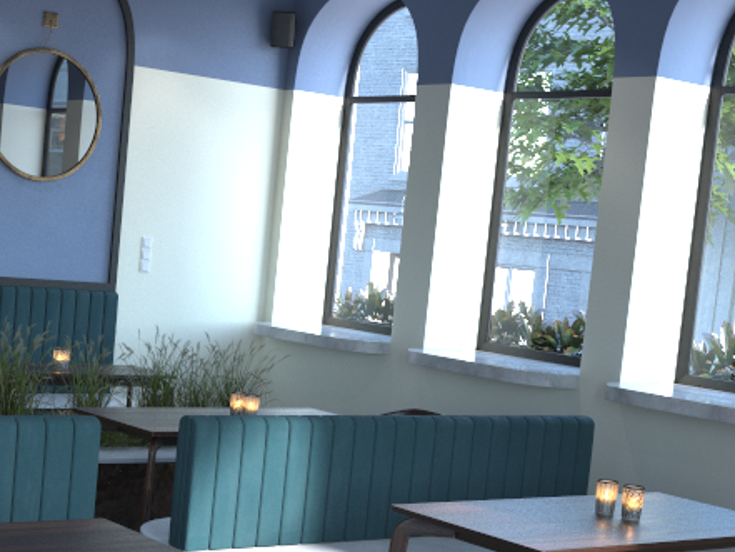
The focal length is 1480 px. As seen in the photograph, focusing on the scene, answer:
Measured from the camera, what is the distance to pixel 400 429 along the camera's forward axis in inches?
237

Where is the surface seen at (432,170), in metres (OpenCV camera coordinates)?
(0.41, -0.67, 9.61)

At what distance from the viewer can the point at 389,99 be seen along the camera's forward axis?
10684mm

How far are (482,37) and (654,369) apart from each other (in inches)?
96.9

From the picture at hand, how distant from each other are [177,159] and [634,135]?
131 inches

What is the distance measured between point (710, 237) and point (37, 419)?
4.80 metres

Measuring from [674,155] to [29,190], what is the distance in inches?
159

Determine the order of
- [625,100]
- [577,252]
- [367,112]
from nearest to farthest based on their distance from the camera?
[625,100] → [577,252] → [367,112]

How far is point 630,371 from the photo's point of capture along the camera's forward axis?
8.42 m

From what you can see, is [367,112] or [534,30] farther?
[367,112]

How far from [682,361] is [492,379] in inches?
44.5

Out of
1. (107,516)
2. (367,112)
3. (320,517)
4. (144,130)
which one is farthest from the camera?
(367,112)

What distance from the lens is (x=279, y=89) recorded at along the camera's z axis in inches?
425

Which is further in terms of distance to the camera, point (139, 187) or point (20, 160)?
point (139, 187)

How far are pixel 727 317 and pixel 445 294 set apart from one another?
6.25 ft

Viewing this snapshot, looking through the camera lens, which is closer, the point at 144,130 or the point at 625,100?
the point at 625,100

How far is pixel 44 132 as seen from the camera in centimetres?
955

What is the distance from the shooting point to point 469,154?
381 inches

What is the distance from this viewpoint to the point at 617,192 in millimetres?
8478

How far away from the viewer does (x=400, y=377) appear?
9709 mm

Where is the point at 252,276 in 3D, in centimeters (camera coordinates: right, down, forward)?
(-84, 0, 1077)

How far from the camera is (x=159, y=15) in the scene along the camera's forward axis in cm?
1008

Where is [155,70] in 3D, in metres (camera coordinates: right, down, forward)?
(-1.44, -1.40, 10.09)
